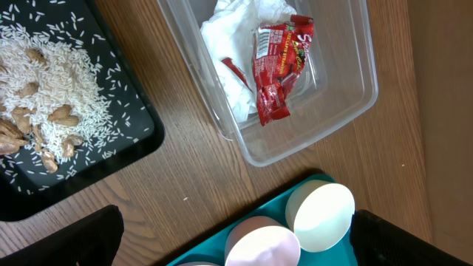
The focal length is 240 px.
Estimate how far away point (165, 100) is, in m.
0.302
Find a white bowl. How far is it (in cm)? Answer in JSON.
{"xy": [321, 202], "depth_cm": 37.1}
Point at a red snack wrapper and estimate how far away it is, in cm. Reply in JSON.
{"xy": [283, 39], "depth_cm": 27.0}
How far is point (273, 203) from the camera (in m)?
0.388
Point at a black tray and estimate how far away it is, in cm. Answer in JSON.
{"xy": [45, 188], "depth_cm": 27.5}
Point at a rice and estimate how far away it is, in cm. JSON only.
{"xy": [69, 88], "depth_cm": 25.5}
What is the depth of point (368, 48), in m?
0.272
